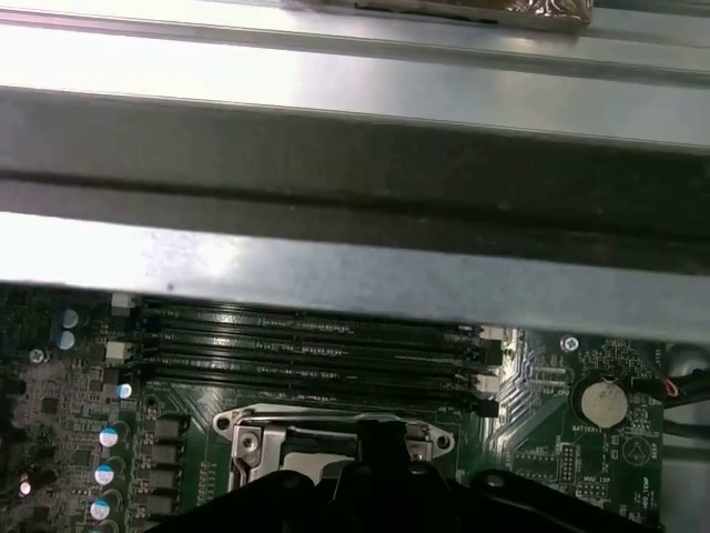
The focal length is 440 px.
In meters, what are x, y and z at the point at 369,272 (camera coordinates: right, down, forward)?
(0.002, 0.000, 0.043)

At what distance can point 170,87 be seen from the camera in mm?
222

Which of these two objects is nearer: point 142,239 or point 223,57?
point 142,239

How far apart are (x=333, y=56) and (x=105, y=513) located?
232mm

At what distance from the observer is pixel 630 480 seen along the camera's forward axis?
0.188m

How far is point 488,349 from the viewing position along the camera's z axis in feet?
0.576

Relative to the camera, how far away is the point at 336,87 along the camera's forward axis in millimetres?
225

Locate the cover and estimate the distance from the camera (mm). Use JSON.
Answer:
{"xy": [271, 444], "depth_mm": 180}

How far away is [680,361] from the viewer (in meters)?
0.205

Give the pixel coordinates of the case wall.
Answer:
[356,121]

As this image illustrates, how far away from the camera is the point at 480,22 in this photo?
22.6cm

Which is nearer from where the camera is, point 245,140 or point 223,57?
point 245,140

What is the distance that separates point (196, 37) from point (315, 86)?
0.066m

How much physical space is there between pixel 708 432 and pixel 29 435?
1.002ft

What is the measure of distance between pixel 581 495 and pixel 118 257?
8.37 inches

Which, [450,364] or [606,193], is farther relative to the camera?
[450,364]

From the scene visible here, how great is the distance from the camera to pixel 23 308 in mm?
189

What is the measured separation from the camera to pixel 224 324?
0.617 feet

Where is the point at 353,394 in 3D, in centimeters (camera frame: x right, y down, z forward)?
(0.0, 5.2, 18.7)
